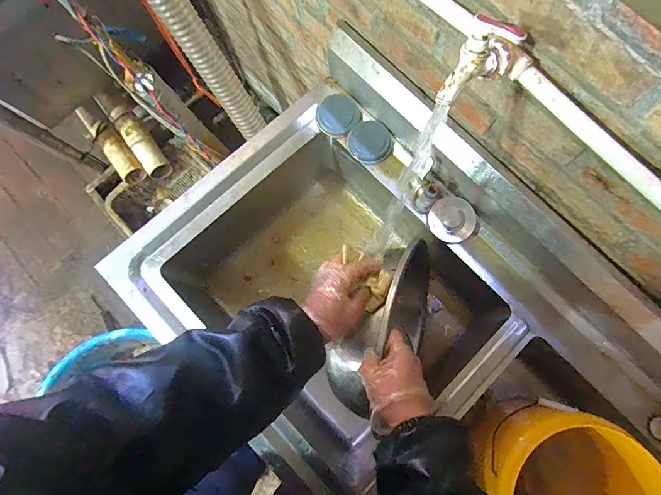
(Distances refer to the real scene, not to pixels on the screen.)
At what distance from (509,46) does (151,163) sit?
126.6 cm

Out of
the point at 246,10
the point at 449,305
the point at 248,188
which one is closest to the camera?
the point at 248,188

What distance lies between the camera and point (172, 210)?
2.329 feet

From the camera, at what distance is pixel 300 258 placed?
885 millimetres

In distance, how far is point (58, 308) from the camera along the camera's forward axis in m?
1.515

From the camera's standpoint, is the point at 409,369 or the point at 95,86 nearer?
the point at 409,369

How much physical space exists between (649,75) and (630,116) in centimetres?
5.0

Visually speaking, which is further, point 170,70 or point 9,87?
point 170,70

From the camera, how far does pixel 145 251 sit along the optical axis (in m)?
0.696

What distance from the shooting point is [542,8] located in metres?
0.358

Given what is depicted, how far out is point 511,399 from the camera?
778 millimetres

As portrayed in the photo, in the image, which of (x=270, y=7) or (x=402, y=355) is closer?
(x=402, y=355)

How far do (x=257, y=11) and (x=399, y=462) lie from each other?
1.011 m

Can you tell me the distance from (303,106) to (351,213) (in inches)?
10.53

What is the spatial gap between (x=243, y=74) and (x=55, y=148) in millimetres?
704

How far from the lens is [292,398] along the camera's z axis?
18.22 inches

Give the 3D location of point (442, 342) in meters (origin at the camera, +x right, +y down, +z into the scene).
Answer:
(0.254, 0.213, 0.816)

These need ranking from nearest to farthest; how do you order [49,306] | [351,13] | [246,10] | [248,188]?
[351,13] < [248,188] < [246,10] < [49,306]

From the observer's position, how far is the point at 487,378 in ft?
2.016

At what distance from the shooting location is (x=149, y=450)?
1.101ft

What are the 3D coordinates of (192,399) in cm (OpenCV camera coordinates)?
(-12.8, 14.3, 36.2)

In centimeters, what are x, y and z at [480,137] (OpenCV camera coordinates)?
(24.0, -17.5, 57.4)

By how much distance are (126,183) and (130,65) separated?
22.21 inches
